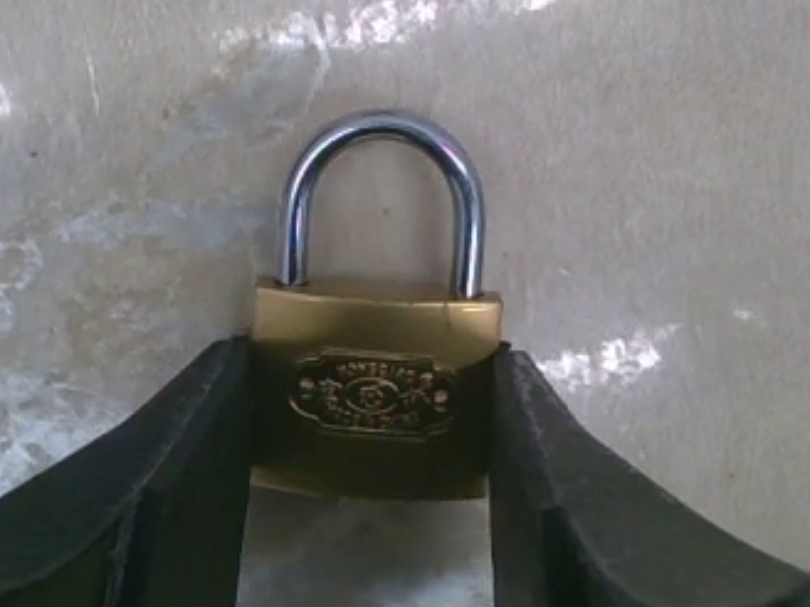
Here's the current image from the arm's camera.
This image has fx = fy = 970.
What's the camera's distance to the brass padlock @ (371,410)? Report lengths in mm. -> Approximately 142 millimeters.
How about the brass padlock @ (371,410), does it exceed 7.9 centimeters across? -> no
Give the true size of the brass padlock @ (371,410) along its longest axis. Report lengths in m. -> Maybe 0.058 meters.
